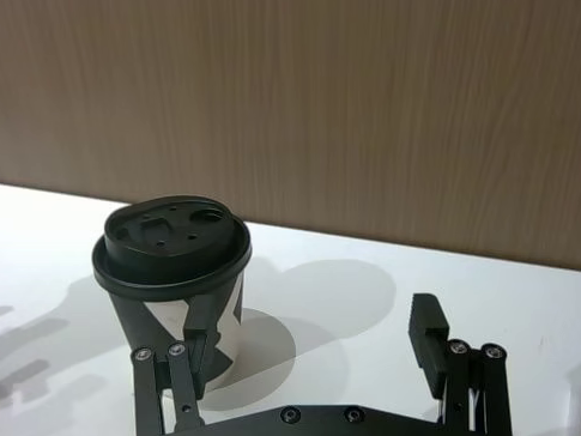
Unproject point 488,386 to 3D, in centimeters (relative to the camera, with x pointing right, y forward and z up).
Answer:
(5.8, 13.9, -5.0)

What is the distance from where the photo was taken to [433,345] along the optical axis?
15.3 centimetres

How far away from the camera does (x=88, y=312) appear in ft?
1.191

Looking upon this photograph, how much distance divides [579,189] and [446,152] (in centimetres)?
10.6

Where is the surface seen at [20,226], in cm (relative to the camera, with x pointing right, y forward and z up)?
(-27.8, 47.9, -0.9)

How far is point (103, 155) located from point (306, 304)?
0.948 ft

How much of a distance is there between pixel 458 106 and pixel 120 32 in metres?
0.305

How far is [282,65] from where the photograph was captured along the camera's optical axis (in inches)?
15.56

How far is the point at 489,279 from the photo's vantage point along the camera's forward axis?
38.9cm

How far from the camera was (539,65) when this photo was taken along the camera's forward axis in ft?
1.105

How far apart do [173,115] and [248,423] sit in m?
0.384

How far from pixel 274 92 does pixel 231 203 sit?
127mm

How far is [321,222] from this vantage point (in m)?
0.460

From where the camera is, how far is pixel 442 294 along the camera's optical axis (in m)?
0.372

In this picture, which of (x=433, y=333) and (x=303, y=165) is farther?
(x=303, y=165)

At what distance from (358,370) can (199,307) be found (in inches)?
6.93

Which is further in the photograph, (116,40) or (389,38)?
(116,40)

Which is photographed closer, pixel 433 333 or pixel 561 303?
pixel 433 333

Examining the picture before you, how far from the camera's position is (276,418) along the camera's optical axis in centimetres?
11.5

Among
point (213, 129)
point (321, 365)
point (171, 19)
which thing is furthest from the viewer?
point (213, 129)

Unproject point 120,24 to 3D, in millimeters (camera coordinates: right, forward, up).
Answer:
(-155, 423, 177)

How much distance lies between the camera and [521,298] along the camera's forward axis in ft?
1.213

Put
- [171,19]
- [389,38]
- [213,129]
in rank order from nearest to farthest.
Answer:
[389,38] → [171,19] → [213,129]
